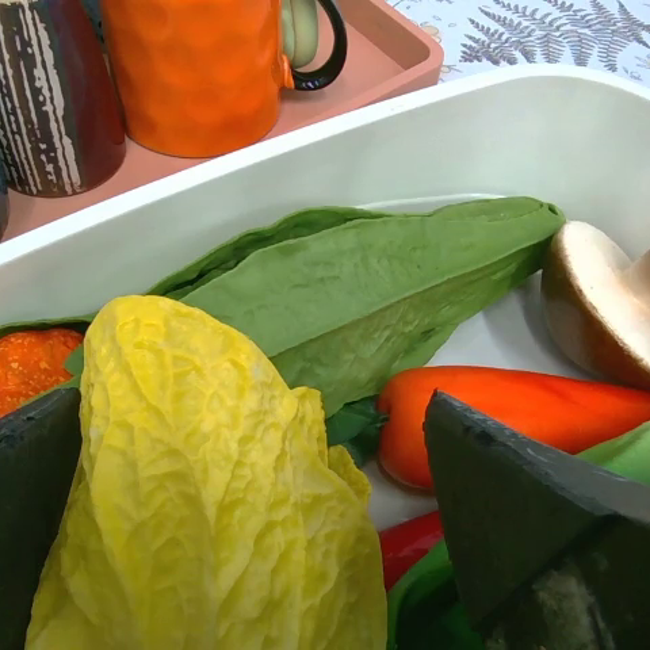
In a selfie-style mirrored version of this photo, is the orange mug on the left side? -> No
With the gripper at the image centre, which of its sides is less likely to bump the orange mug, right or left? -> Right
